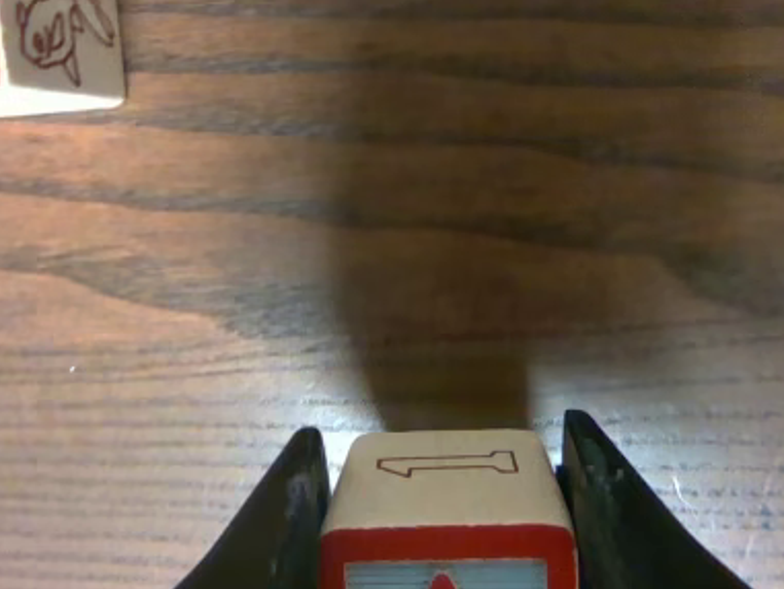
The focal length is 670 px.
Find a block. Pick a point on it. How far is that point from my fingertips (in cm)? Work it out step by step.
Where the fingertips would meet: at (424, 485), depth ≈ 9.5 cm
Block: at (447, 532), depth ≈ 7.8 cm
Forward = object depth − fingertip depth = 7.8 − 9.5 = -1.7 cm
Right of the fingertips ≈ 0.3 cm
Down from the fingertips ≈ -0.1 cm
Total distance = √(forward² + right² + down²) = √((-1.7)² + 0.3² + (-0.1)²) = 1.7 cm
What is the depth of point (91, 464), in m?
0.13
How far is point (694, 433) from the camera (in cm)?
11.4
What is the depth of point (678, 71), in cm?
10.7
